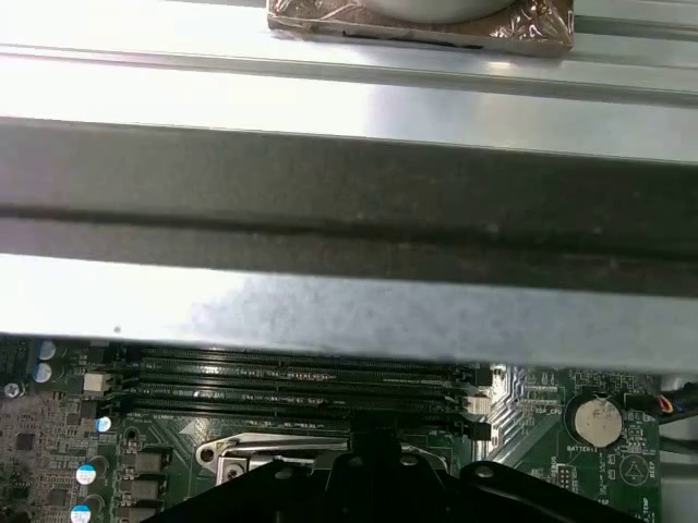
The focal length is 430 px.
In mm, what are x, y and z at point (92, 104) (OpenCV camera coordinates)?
(-128, -82, 215)

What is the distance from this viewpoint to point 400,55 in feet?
0.74

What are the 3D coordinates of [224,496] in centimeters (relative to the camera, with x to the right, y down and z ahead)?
(-2.7, 5.1, 9.5)

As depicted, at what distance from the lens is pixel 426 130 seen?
221mm

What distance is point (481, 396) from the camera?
16.7cm

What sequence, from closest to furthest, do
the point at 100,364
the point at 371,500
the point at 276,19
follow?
1. the point at 371,500
2. the point at 100,364
3. the point at 276,19

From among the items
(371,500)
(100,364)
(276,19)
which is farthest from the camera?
(276,19)

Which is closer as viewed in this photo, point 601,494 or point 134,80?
point 601,494

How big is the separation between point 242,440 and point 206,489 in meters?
0.02

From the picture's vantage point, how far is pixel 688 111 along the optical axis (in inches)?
8.96

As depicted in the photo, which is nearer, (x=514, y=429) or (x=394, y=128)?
(x=514, y=429)

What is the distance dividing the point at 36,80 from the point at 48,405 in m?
0.16

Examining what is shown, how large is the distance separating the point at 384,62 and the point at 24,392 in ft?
0.74

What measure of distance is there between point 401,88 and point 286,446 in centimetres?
18.0

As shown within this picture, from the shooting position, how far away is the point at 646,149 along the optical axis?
0.730 ft

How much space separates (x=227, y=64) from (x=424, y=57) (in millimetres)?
103

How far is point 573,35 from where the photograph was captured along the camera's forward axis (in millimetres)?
222

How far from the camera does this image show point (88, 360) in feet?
0.54

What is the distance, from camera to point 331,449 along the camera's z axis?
0.580ft

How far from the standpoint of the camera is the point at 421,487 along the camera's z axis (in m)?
0.10

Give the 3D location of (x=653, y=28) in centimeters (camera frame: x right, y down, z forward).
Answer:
(16.8, -13.0, 23.4)

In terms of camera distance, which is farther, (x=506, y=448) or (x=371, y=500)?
(x=506, y=448)

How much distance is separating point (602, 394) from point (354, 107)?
0.18 metres
